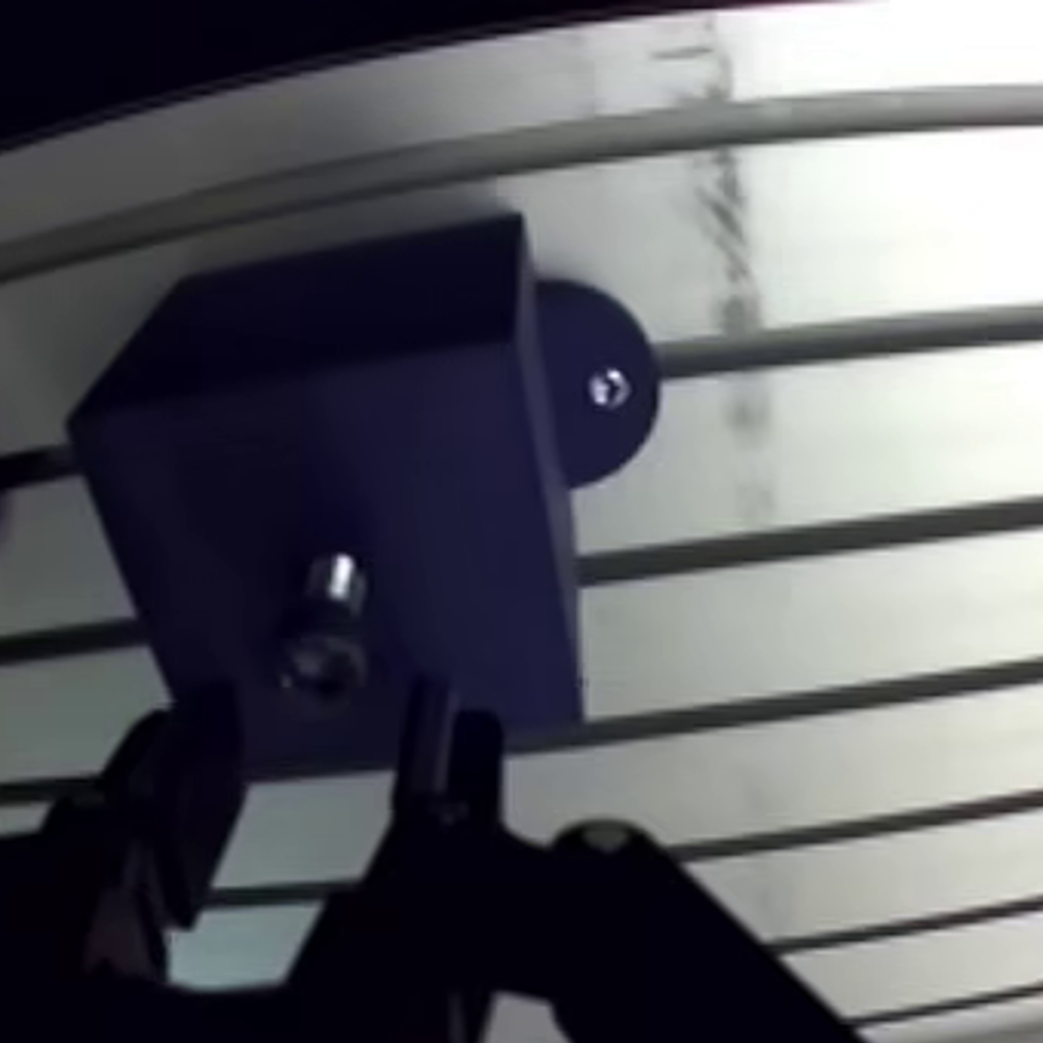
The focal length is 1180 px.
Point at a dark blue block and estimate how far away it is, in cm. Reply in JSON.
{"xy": [314, 421], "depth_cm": 17.9}
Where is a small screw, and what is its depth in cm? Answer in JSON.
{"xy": [605, 384], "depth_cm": 23.8}
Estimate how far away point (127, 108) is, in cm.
21.6
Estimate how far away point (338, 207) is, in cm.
22.8
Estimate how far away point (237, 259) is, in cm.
23.4
